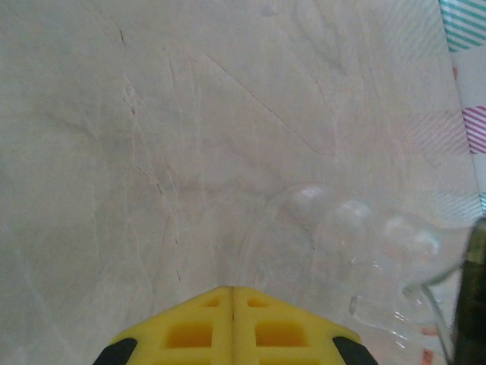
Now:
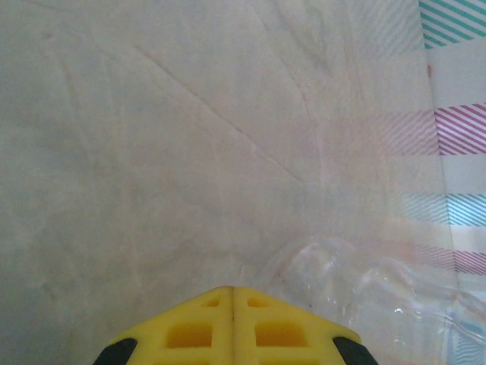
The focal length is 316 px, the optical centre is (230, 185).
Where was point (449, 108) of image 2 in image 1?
[479, 108]
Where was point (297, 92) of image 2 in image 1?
[315, 86]
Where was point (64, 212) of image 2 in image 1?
[167, 146]
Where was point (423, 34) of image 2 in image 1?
[447, 39]
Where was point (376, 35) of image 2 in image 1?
[392, 42]
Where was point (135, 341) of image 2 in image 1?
on the gripper
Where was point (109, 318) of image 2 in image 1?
[187, 213]
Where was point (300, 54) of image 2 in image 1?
[318, 58]
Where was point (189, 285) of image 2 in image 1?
[234, 207]
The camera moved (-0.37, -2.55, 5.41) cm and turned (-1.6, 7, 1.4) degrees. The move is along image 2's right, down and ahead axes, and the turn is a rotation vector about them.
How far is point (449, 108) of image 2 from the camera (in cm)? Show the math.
Same point in image 1: (479, 108)
Lens distortion: small
With the camera's turn undone = (479, 108) rotated by (1.6, -7, -1.4) degrees = (421, 100)
Parallax in x = 421 - 449 = -28 px
Pixels from centre = 421 - 230 = 191 px
Depth = (focal length * move right - pixels from centre * move ahead) / parallax = (316 * (-0.37) - 191 * 5.41) / (-28) = (-116.92 - 1033.31) / (-28) = -1150.23 / (-28) = 41.1 cm
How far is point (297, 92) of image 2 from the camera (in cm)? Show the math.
Same point in image 1: (315, 86)
Lens distortion: small
With the camera's turn undone = (315, 86) rotated by (1.6, -7, -1.4) degrees = (273, 77)
Parallax in x = 273 - 297 = -24 px
Pixels from centre = 273 - 230 = 43 px
Depth = (focal length * move right - pixels from centre * move ahead) / parallax = (316 * (-0.37) - 43 * 5.41) / (-24) = (-116.92 - 232.63) / (-24) = -349.55 / (-24) = 14.6 cm
